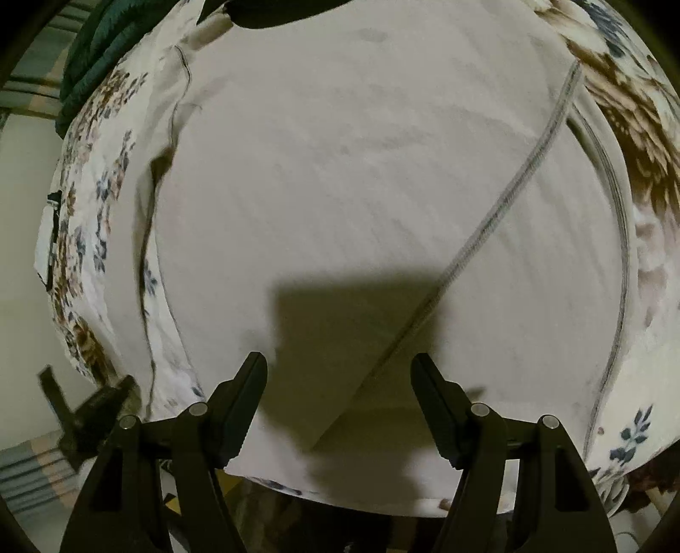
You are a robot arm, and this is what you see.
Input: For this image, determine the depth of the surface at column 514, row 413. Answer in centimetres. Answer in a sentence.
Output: In camera coordinates, the surface at column 514, row 413 has a depth of 12.3 centimetres.
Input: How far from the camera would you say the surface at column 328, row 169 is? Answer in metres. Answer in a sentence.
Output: In camera coordinates, the surface at column 328, row 169 has a depth of 0.123 metres.
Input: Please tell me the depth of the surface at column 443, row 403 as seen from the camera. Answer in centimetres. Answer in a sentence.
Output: The surface at column 443, row 403 appears at a camera distance of 7.9 centimetres.
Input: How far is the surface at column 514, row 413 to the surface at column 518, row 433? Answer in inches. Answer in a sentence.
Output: From the surface at column 514, row 413 to the surface at column 518, row 433 it is 3.4 inches.
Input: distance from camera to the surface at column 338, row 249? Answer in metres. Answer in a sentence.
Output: Along the camera's viewing axis, the surface at column 338, row 249 is 0.130 metres out.
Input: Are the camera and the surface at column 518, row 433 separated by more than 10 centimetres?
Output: No
